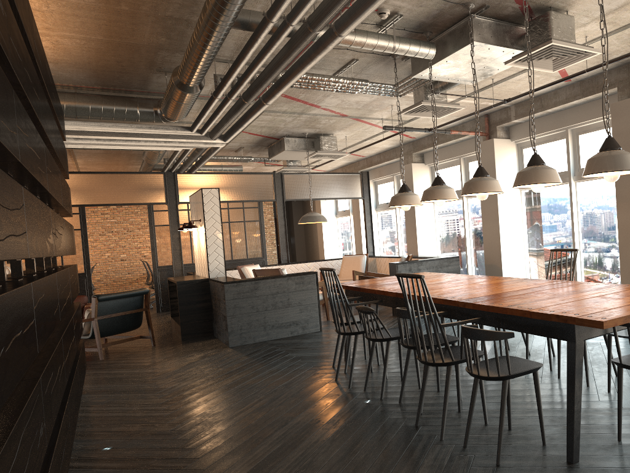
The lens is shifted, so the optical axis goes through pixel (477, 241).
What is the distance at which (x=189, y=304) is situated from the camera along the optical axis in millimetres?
7187

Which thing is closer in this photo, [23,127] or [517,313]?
[23,127]

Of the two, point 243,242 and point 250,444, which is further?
point 243,242

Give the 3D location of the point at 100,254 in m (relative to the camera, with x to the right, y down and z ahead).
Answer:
(-9.48, 0.31, 12.88)

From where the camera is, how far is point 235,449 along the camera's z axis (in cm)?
323

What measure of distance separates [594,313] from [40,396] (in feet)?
8.07

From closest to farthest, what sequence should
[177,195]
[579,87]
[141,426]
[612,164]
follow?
[612,164], [141,426], [579,87], [177,195]

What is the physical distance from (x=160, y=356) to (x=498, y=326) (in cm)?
499

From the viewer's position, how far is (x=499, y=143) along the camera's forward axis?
8.22 m

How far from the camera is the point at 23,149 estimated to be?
7.11ft

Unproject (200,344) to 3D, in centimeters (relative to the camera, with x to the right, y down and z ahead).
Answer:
(-364, 135, 674)

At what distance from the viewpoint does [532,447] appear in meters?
2.96

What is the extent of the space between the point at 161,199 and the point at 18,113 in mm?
8492

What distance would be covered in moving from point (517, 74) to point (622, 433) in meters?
4.45

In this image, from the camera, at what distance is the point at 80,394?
163 inches

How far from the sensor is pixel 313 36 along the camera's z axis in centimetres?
358

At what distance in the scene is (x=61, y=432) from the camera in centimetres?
262

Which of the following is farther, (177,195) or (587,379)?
(177,195)

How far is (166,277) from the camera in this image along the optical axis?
10.5 metres

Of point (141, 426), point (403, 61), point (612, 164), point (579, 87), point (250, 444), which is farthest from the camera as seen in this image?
point (579, 87)

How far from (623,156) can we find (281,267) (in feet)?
28.2

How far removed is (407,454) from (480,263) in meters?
6.67

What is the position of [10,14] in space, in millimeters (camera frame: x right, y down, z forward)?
(-1959, -951, 2145)
